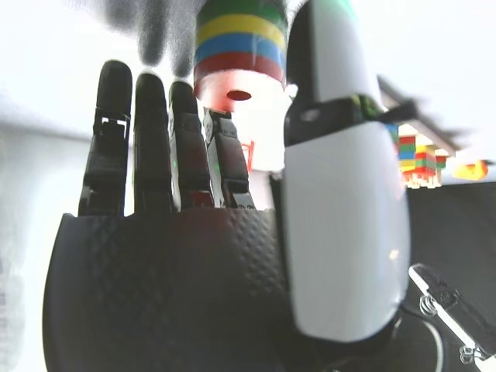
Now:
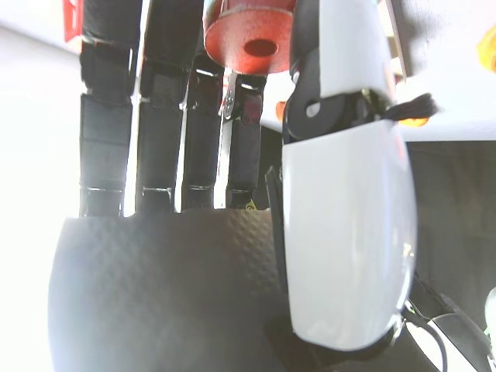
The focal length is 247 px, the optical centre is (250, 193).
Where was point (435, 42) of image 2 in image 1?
[471, 136]
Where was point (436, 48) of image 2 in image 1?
[474, 138]
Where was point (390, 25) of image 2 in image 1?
[431, 140]
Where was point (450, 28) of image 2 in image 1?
[480, 130]
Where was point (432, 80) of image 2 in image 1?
[479, 150]
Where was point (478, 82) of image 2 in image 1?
out of view
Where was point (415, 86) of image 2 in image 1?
[465, 154]
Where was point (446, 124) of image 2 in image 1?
out of view
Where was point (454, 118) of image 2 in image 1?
out of view
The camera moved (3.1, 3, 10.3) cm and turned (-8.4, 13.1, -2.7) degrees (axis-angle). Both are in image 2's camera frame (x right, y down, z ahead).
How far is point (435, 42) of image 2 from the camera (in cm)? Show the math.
Match in image 1: (471, 136)
Lens distortion: too large to triangulate
Depth ≈ 18.9 cm
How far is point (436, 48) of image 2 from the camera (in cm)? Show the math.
Match in image 1: (474, 138)
Lens distortion: too large to triangulate
Depth ≈ 19.8 cm
